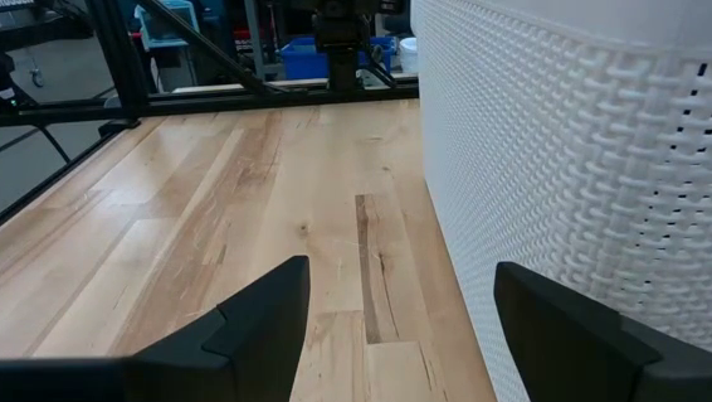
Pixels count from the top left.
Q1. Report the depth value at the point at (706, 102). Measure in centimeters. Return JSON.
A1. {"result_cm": 7.9}

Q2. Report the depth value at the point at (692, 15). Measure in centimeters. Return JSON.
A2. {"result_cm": 7.2}

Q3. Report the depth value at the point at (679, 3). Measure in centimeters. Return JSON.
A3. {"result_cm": 7.1}

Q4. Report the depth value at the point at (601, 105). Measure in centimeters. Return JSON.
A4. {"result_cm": 9.0}

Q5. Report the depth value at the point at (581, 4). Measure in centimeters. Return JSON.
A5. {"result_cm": 9.3}

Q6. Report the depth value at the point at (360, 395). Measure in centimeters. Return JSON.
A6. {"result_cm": 23.5}

